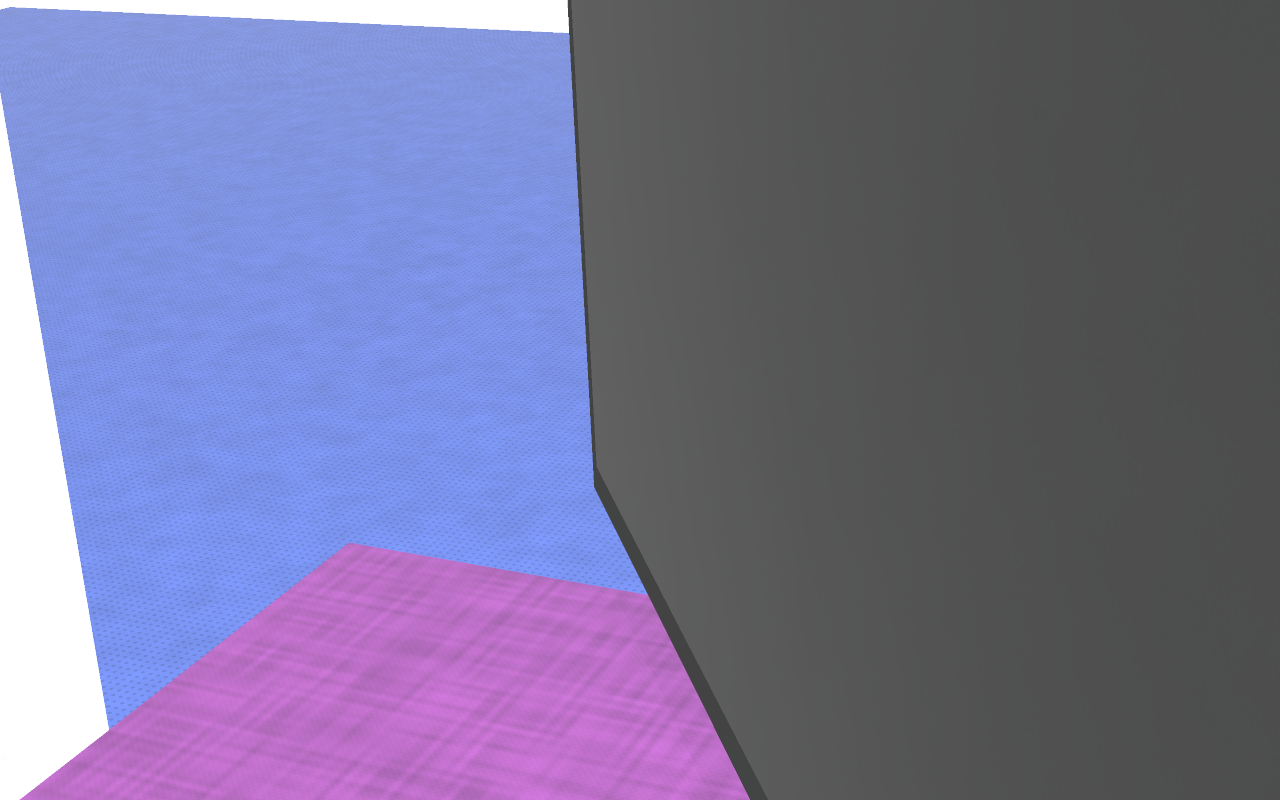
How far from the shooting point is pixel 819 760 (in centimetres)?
36.6

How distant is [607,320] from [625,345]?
2.4cm

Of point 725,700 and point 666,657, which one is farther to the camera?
point 666,657

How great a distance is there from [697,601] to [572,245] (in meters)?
2.945

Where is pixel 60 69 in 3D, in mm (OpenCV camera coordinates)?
(-1564, -892, 5060)

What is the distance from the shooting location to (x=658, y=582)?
1.660 feet

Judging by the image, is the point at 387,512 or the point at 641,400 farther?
the point at 387,512

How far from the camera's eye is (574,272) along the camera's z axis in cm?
323.7

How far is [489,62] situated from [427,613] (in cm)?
435.6

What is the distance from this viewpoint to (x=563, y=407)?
266.5cm

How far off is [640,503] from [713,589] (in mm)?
81

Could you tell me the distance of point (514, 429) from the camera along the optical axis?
2597 millimetres

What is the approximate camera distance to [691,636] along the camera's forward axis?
0.472 m

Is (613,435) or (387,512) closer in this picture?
(613,435)

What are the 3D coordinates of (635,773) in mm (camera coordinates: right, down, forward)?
(-1, 115, 575)

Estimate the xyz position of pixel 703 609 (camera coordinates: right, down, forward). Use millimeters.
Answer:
(15, 51, 454)

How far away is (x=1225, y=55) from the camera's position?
185mm

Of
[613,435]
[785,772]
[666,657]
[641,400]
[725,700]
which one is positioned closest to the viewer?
[785,772]

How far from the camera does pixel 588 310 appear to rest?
56.3 centimetres

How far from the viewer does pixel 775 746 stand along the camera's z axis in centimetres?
39.9

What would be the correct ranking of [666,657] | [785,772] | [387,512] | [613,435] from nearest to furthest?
[785,772], [613,435], [666,657], [387,512]

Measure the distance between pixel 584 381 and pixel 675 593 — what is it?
2274mm

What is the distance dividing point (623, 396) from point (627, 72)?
9.9 cm
